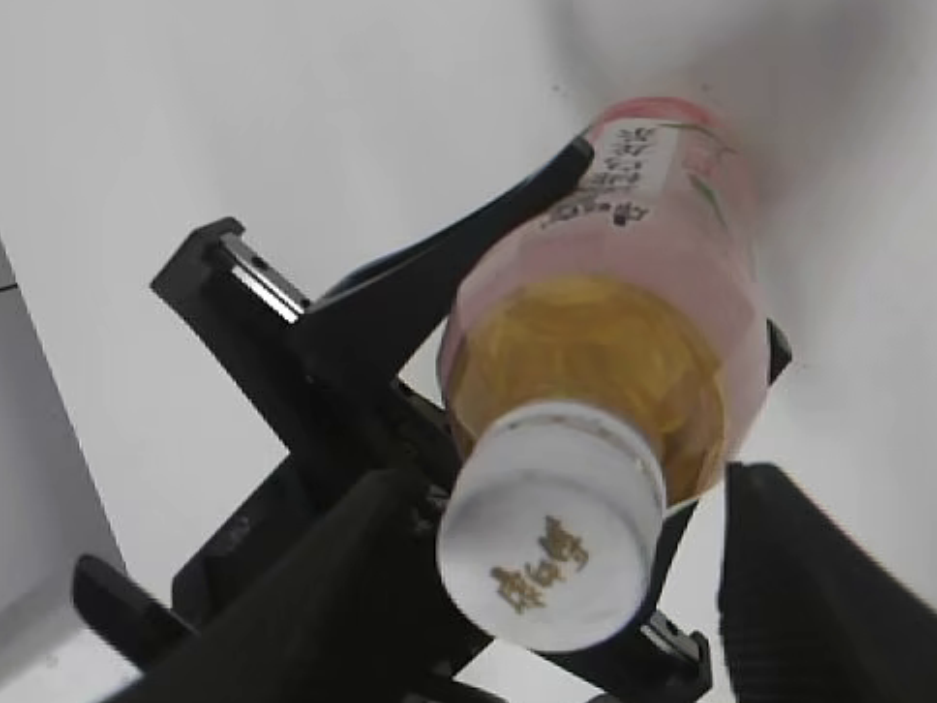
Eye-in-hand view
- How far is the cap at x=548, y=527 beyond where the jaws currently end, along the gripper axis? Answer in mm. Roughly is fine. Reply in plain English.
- Along where the gripper points, the separation between its tips and the cap at x=548, y=527 is 9 mm.
